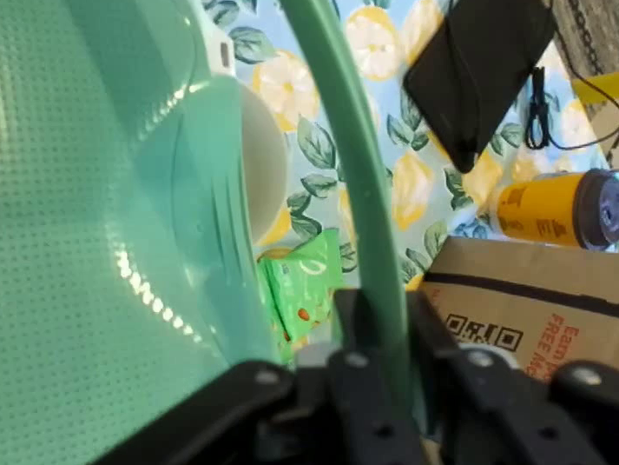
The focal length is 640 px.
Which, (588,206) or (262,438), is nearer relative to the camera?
(262,438)

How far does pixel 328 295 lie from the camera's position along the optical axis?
2.001 ft

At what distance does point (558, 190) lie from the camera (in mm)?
726

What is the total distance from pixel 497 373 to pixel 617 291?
50.0 centimetres

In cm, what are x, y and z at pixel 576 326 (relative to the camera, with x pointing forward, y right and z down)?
(57.6, 23.5, 8.3)

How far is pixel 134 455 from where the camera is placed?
0.096m

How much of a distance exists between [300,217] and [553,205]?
30.1cm

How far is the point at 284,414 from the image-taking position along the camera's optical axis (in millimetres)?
116

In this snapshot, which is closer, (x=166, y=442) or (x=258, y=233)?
(x=166, y=442)

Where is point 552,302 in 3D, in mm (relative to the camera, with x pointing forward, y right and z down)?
(606, 225, 66)

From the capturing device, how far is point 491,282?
0.668m

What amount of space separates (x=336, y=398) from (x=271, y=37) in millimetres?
515

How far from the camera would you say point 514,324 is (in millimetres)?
620

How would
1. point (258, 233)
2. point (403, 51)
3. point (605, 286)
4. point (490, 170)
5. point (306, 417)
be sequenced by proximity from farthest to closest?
point (490, 170) → point (403, 51) → point (605, 286) → point (258, 233) → point (306, 417)

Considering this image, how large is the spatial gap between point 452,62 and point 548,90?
0.648ft

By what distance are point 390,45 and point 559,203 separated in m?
0.253

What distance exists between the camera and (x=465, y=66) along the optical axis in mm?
747

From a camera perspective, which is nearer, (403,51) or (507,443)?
(507,443)

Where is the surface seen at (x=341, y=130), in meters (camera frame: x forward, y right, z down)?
(0.149, 0.007, -0.023)

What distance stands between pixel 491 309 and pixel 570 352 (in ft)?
0.321

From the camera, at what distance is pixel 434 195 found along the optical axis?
0.730 meters

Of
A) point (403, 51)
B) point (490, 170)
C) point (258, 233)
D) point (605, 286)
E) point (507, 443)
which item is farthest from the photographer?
point (490, 170)

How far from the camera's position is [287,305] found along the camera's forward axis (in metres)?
0.567
